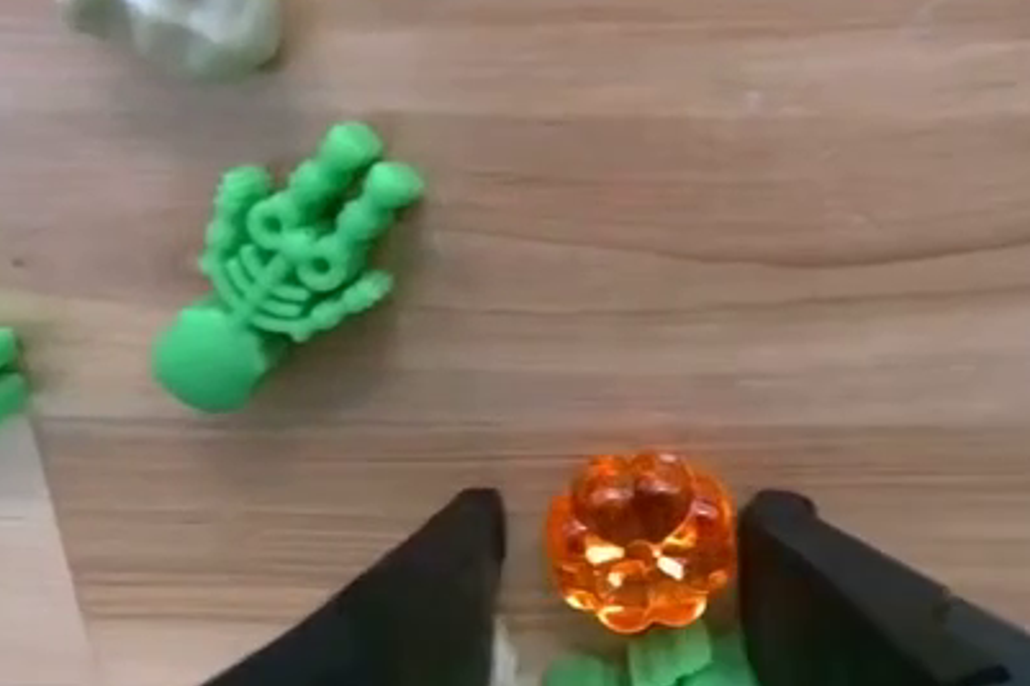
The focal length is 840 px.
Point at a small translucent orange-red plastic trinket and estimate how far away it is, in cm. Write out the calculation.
Location: (643, 545)
Opposite edges: (547, 552), (734, 531)
Apparent size = sqrt((734 - 547)^2 + (552 - 531)^2) = 188 px
Physical size ≈ 2.3 cm
Depth = focal length * physical size / apparent size = 840 * 2.3 / 188 = 10.3 cm
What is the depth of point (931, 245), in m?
0.091
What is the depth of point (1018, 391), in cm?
9.8
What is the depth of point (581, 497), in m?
0.099
